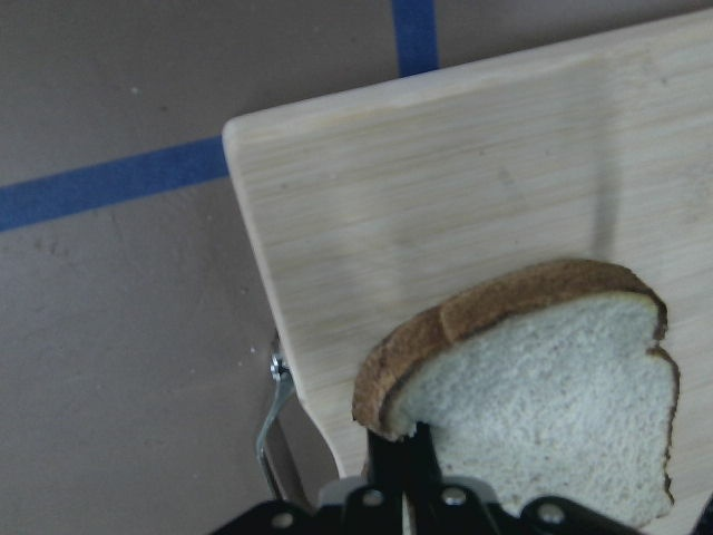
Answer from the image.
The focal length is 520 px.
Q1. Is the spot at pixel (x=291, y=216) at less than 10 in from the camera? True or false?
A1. true

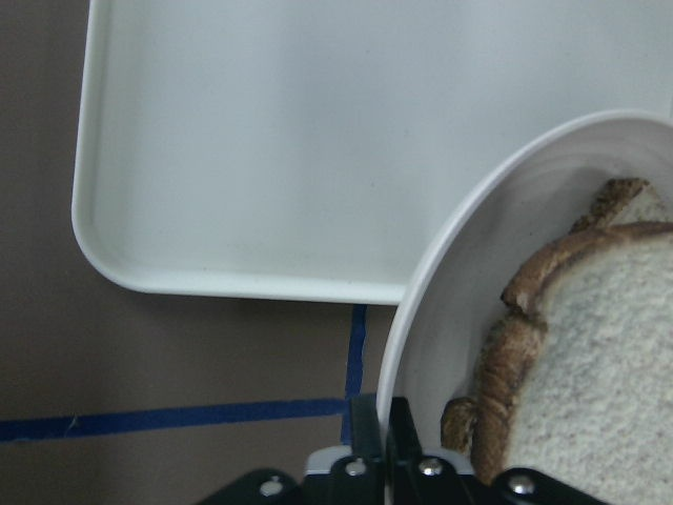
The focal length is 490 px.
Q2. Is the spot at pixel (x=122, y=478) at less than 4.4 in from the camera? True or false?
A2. false

